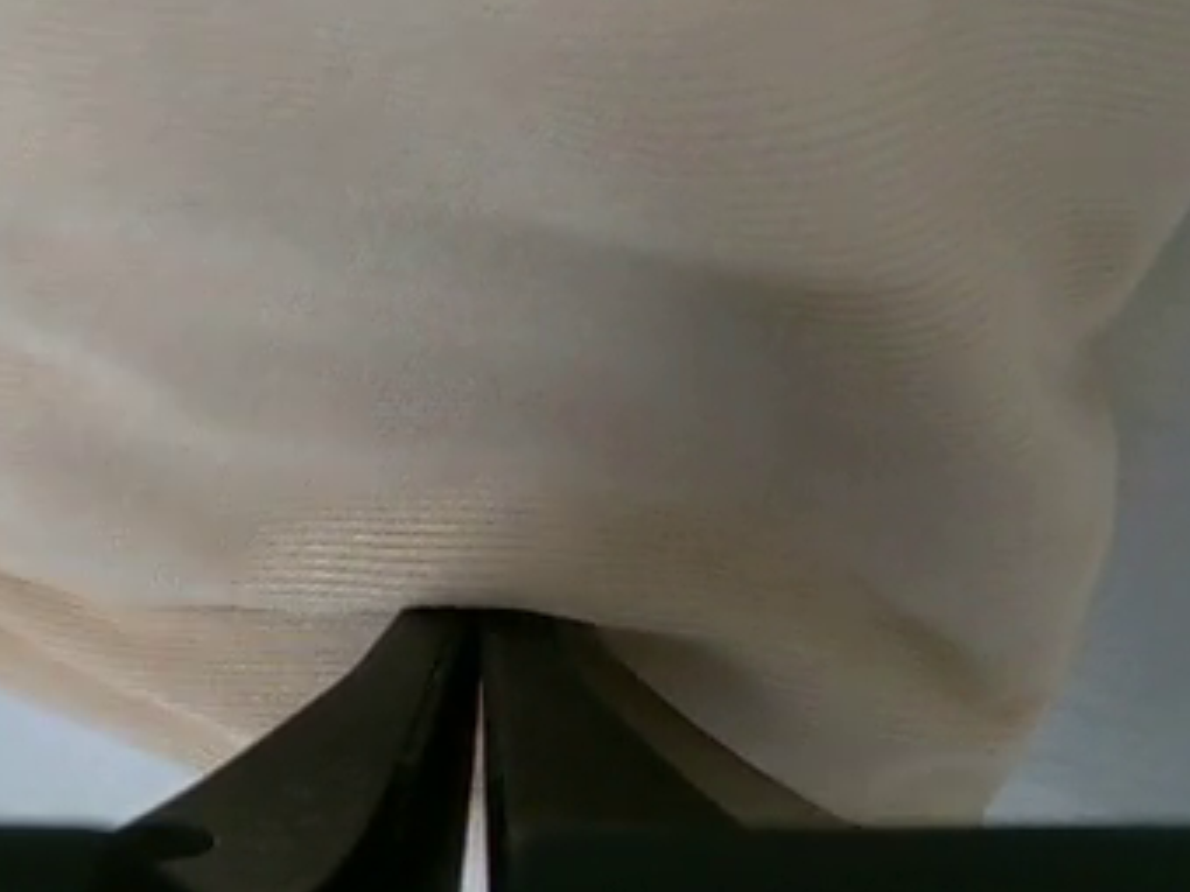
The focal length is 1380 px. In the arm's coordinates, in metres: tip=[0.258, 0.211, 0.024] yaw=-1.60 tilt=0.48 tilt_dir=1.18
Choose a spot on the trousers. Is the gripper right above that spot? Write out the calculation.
Trousers: at (330, 96)
Spot straight below the gripper: (481, 582)
Gap right in the image: about -0.010 m
Gap up in the image: about 0.058 m
Image right, in the arm's axes = (cos(yaw), sin(yaw)) = (cos(-1.60), sin(-1.60)) = (-0.029, -1.000)
Image up, in the arm's axes = (-sin(yaw), cos(yaw)) = (1.000, -0.029)
Move = gap right * image right + gap up * image up = -0.010 * (-0.029, -1.000) + 0.058 * (1.000, -0.029) = (0.058, 0.008) m
New position = tip + move = (0.258, 0.211) + (0.058, 0.008) = (0.316, 0.219) m
Length of the move = sqrt(0.058^2 + 0.008^2) = 0.059 m
Lined up (within 0.02 m)? 0.059 >= 0.02, so no
